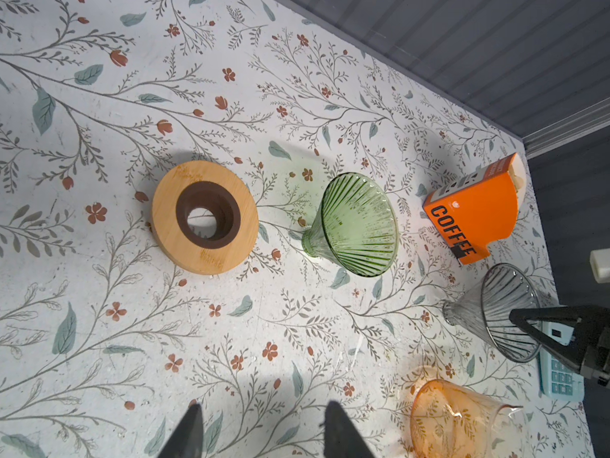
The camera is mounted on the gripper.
Which side of the green dripper at (350,235) needs a block so the mug at (469,431) can't slide sideways into it, left or right, from the camera's view?
Right.

From the camera's view, which way should the gripper move to reach the green dripper at (350,235): left or right?
Right.

Would nudging the mug at (469,431) a little to the left in the camera's view make the gap between the mug at (469,431) and the gripper smaller or larger?
Smaller.

